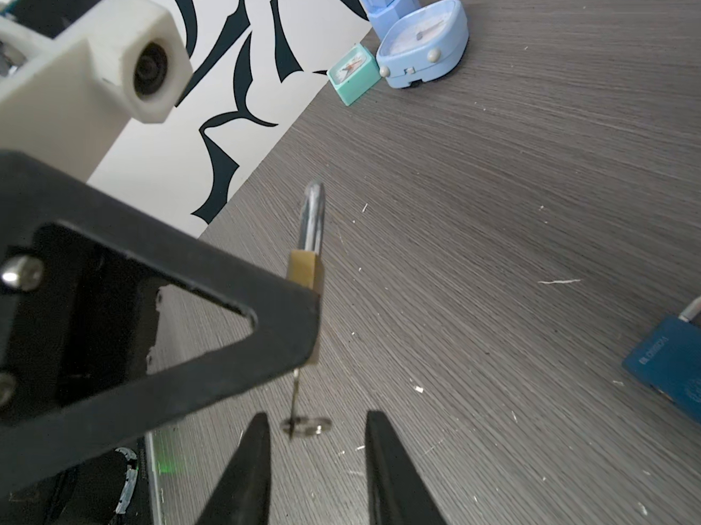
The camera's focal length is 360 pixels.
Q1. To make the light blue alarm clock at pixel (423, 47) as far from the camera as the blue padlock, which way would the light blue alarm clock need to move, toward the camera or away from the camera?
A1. toward the camera

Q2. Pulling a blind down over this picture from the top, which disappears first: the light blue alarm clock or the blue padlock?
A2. the light blue alarm clock

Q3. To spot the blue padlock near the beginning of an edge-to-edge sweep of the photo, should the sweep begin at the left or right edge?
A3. right

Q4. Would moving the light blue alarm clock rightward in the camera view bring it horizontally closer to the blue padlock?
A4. yes

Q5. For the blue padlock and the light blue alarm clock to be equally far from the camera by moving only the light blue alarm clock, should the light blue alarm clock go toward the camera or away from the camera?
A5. toward the camera

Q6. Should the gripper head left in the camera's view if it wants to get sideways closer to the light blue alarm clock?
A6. no

